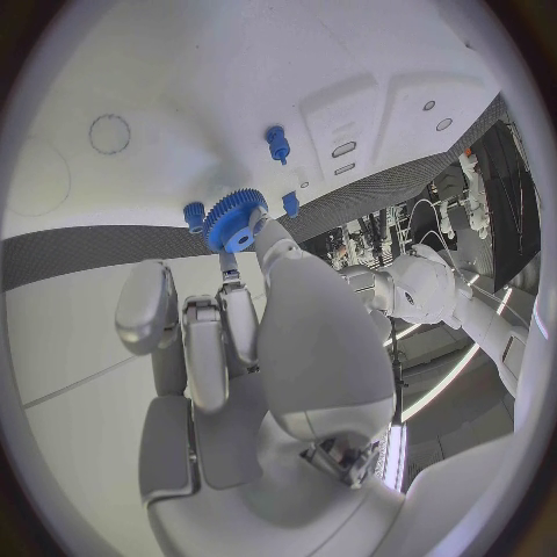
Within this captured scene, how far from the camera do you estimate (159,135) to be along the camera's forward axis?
0.061 m

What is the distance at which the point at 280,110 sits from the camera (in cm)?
7.9

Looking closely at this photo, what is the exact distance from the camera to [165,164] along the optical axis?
0.269 ft

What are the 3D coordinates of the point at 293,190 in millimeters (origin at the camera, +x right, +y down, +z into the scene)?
(26, -93, 195)

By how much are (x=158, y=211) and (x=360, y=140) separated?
0.668ft

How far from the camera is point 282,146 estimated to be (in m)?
0.094

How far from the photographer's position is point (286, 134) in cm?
9.9

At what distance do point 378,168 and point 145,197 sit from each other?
11.23 inches

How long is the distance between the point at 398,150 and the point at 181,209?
0.258 meters

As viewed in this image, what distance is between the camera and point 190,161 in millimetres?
92

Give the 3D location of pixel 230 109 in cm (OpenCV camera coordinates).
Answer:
(-2.4, -7.7, 6.8)

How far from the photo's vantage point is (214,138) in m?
0.083

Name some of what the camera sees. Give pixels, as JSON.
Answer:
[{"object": "gear", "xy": [234, 222]}]

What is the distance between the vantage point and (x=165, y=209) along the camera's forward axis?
13.0 cm

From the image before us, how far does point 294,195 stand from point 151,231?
19.1 cm

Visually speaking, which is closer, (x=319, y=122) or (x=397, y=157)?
(x=319, y=122)

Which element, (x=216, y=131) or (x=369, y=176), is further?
(x=369, y=176)

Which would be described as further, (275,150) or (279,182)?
(279,182)
